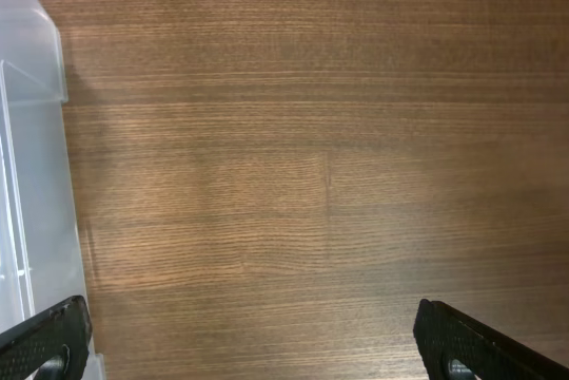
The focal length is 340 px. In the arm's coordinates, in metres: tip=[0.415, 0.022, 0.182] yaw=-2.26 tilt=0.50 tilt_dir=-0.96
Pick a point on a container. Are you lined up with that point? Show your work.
Container: at (3, 33)
Spot straight below the gripper: (228, 241)
Error right in the picture ≈ -0.116 m
Error up in the picture ≈ 0.113 m
Picture right, in the arm's axes = (cos(yaw), sin(yaw)) = (cos(-2.26), sin(-2.26)) = (-0.636, -0.772)
Picture up, in the arm's axes = (-sin(yaw), cos(yaw)) = (0.772, -0.636)
Move = error right × picture right + error up × picture up = -0.116 × (-0.636, -0.772) + 0.113 × (0.772, -0.636) = (0.161, 0.018) m
Goal = tip + move = (0.415, 0.022) + (0.161, 0.018) = (0.576, 0.040) m
Length of the move = √(0.161² + 0.018²) = 0.162 m
Lined up (within 0.02 m)? 0.162 ≥ 0.02, so no
